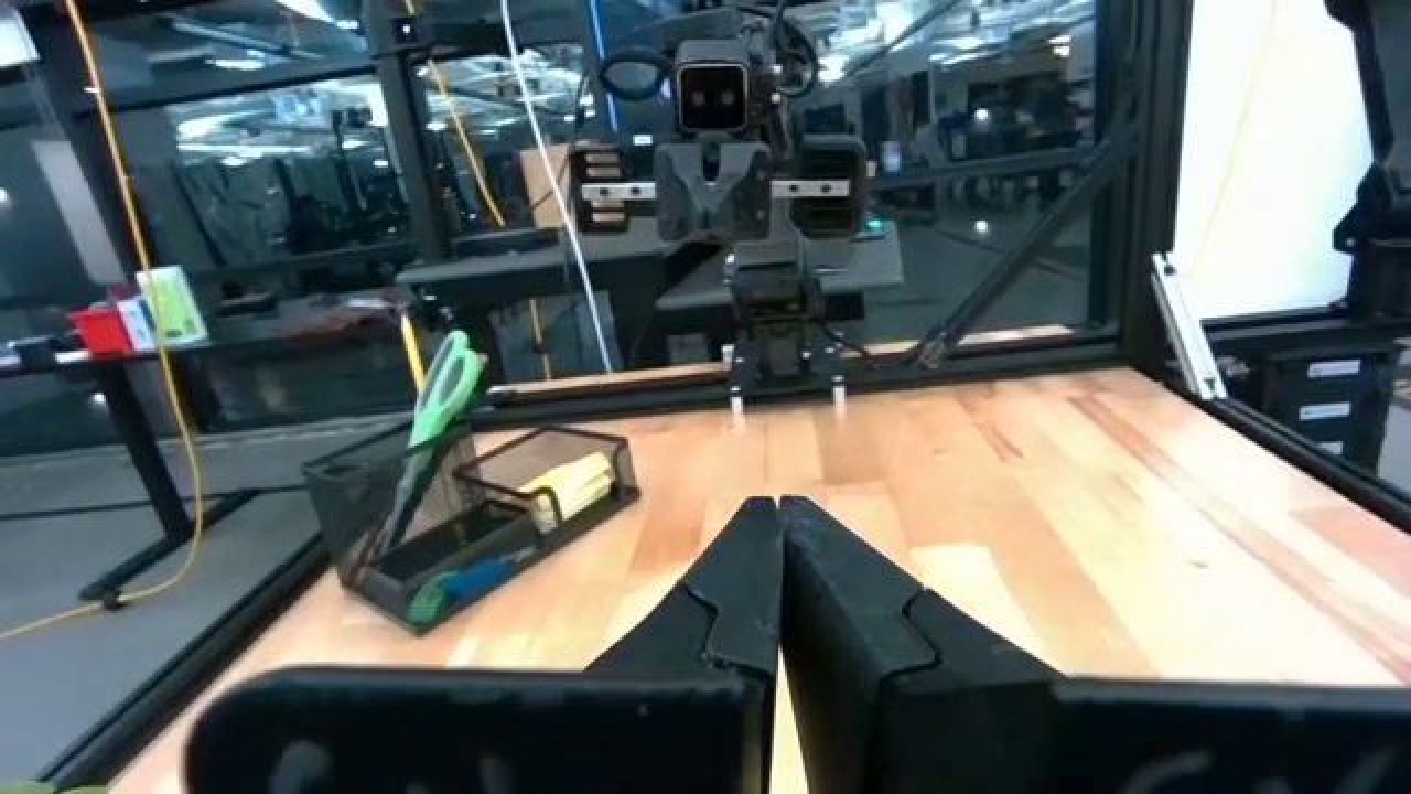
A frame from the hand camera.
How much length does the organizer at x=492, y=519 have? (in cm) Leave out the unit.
22.1
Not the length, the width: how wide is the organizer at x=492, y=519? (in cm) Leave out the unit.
11.5
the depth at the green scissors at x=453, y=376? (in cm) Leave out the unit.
50.2
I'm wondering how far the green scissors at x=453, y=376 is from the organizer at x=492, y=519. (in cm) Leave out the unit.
11.0
